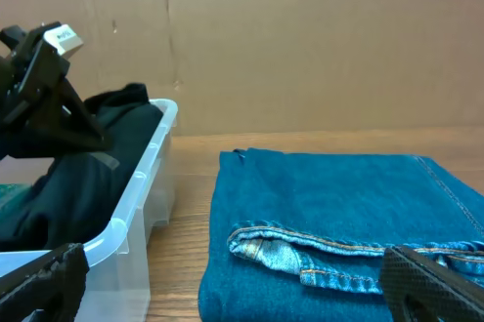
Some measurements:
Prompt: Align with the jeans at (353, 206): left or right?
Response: Looks like right.

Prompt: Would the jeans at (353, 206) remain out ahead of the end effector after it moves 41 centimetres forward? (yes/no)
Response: No

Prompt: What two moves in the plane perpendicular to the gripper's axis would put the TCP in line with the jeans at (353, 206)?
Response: Move the gripper 12.7 centimetres right and 12.8 centimetres down.

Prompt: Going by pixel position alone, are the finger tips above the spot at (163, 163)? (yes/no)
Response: No.

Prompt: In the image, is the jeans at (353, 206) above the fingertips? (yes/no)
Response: Yes.

